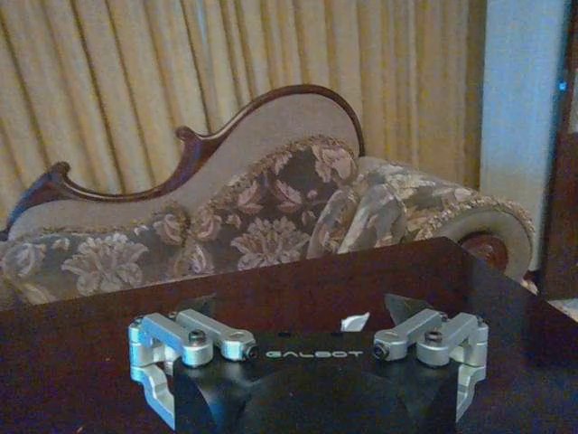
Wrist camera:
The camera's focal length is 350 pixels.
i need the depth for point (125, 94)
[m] 1.949 m
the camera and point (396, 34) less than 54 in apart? nope
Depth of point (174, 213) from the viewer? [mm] 1466 mm
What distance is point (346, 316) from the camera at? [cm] 37.8 cm
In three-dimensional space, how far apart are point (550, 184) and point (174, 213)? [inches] 63.0 in
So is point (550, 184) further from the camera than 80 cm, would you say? yep
